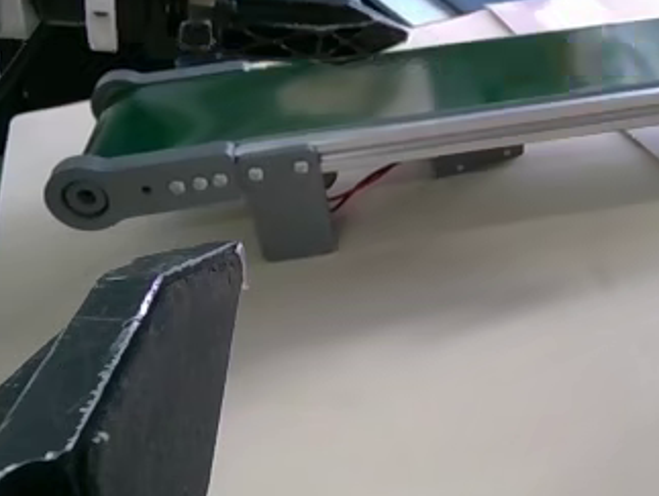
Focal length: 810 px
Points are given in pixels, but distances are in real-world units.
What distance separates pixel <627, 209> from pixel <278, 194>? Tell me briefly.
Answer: About 0.18 m apart.
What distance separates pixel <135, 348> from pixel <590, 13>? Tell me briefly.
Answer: About 0.65 m apart.
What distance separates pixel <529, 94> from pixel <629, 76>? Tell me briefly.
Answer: About 0.05 m apart.
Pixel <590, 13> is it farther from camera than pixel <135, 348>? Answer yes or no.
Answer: Yes
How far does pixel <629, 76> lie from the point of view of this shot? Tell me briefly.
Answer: About 0.40 m.
